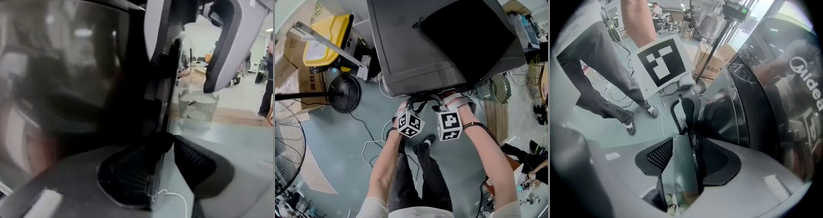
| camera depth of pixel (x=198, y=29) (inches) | 129.8 |
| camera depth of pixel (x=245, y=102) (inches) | 47.7 |
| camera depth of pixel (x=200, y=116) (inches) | 33.7 |
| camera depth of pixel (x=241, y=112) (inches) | 36.8 |
